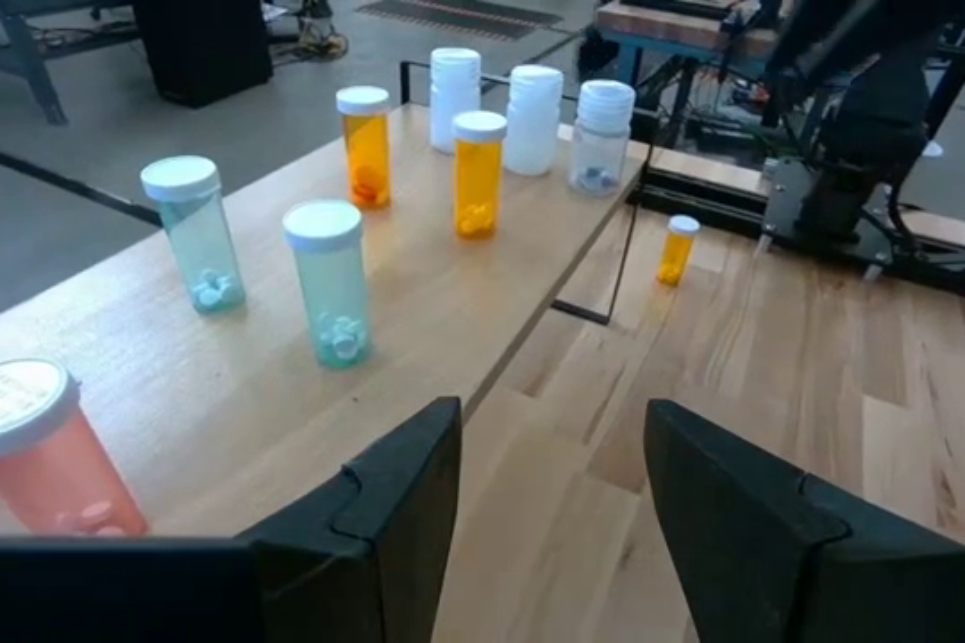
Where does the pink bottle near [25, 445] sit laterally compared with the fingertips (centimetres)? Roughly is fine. 12 to the left
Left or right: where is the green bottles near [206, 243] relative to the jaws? left
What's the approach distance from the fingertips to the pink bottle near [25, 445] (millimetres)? 13
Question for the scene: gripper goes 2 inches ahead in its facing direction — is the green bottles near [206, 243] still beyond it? Yes
